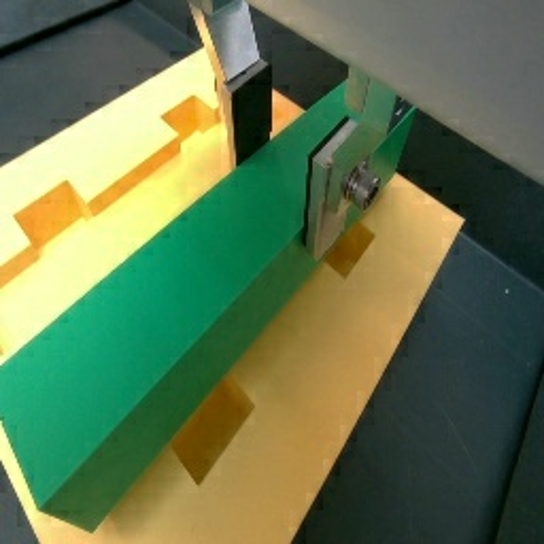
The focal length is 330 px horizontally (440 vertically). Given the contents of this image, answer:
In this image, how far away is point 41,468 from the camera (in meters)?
0.08

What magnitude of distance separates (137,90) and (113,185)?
3.13 inches

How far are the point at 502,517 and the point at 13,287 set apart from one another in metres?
0.27

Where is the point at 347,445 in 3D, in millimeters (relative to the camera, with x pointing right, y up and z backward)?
(46, -74, -188)

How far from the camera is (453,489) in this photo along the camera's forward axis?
0.588 feet

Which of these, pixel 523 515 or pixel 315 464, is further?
pixel 523 515

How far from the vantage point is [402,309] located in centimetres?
16.8

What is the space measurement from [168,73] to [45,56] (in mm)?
210

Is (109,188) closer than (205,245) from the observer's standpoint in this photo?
No

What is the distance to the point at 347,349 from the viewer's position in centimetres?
15.6

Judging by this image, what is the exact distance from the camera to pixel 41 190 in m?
0.20

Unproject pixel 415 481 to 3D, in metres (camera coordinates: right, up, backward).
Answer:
(0.082, -0.086, -0.180)

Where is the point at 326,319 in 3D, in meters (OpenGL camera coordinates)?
(0.030, -0.018, -0.163)

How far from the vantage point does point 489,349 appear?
0.22 m

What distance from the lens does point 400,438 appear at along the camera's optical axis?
0.19 meters

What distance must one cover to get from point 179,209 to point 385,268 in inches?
4.91

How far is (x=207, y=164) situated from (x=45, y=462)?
0.561ft

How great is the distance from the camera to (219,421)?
6.32 inches

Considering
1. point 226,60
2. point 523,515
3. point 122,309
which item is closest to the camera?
point 122,309

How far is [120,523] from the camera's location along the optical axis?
11.9cm

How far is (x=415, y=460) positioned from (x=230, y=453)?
0.12 m

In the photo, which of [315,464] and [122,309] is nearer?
[122,309]

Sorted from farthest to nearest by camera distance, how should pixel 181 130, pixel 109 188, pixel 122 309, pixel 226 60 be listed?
pixel 181 130 > pixel 109 188 > pixel 226 60 > pixel 122 309
